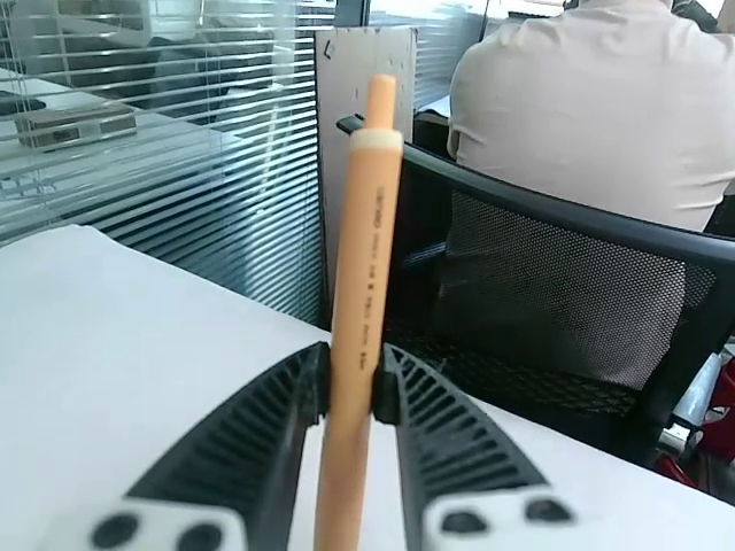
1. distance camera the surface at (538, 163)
The camera is separated from the surface at (538, 163) by 29.0 inches.
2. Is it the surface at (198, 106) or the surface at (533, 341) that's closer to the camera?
Of the surface at (198, 106) and the surface at (533, 341), the camera is closer to the surface at (533, 341).
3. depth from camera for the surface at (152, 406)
From the viewpoint of this photo, the surface at (152, 406) is 18.5 inches away.
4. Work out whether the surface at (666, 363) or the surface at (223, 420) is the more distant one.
From the camera's viewpoint, the farther of the surface at (666, 363) and the surface at (223, 420) is the surface at (666, 363).
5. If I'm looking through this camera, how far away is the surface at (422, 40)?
The distance between the lens and the surface at (422, 40) is 61.1 inches.
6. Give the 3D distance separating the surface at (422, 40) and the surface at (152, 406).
The distance from the surface at (422, 40) to the surface at (152, 406) is 55.0 inches.
